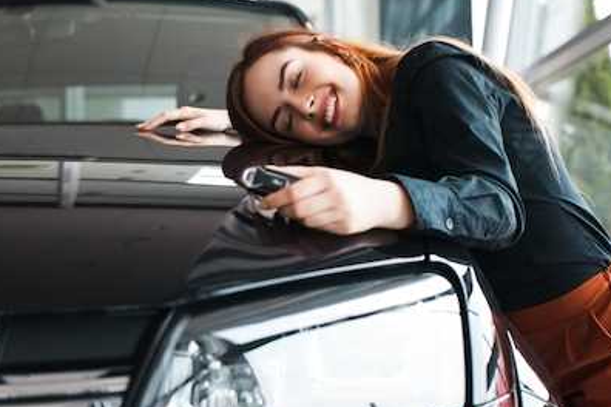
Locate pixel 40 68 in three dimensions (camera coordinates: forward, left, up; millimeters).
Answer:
(2072, 604, 308)

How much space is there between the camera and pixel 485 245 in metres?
1.06

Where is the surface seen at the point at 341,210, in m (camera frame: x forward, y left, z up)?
(0.89, -0.04, -0.01)

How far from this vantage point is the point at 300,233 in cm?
89

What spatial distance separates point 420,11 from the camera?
5.72m

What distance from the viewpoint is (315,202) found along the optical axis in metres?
0.89

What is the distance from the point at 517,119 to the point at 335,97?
262 mm

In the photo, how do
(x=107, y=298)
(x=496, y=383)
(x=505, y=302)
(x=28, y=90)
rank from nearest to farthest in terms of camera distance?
(x=107, y=298), (x=496, y=383), (x=505, y=302), (x=28, y=90)

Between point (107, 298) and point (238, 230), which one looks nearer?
point (107, 298)

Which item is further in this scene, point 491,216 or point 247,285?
point 491,216

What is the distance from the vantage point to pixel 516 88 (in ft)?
4.27

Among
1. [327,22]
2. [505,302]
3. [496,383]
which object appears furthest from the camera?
[327,22]

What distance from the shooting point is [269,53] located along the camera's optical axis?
143 centimetres

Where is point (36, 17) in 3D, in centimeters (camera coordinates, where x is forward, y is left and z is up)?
(217, 64, 44)

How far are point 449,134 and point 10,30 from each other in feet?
4.48

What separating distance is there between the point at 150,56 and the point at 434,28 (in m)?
3.74

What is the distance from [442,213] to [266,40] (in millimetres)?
617

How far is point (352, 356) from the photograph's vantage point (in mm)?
790

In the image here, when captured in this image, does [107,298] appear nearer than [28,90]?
Yes

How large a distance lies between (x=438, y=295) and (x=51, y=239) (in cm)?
35

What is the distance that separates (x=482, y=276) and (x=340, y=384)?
210 millimetres

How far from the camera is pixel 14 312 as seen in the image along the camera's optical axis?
704 millimetres

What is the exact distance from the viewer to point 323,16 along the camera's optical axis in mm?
5730
